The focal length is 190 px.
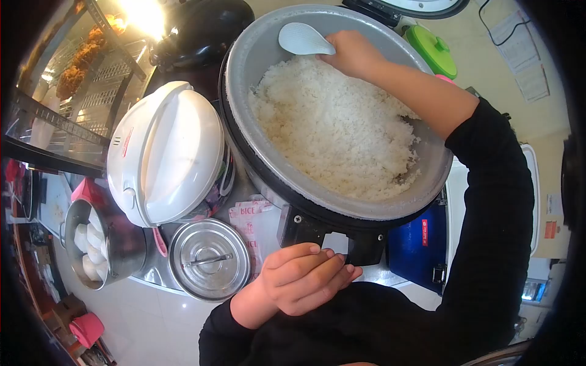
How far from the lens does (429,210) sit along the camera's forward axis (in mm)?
328

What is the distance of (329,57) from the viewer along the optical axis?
257mm

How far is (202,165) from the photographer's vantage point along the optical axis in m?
0.255

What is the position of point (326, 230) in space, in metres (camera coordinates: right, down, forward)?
(0.039, 0.049, 0.185)

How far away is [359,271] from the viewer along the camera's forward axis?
0.577 ft

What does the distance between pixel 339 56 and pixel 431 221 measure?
37.3 centimetres

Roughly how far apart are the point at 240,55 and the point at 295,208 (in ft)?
0.626

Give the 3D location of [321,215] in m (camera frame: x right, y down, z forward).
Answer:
(0.033, 0.034, 0.186)

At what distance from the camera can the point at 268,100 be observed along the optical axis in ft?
1.043

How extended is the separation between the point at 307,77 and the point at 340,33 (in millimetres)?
118

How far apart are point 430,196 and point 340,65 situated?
226 mm

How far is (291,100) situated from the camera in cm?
31.4

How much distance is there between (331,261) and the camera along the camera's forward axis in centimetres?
16.6

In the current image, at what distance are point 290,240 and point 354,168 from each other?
0.644 feet

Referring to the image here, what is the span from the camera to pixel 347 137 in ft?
1.231

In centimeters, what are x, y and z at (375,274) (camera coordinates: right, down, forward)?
(26.3, 28.1, 47.9)

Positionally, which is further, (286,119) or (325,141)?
(325,141)

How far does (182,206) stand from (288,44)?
31.3cm

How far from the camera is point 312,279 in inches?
5.89
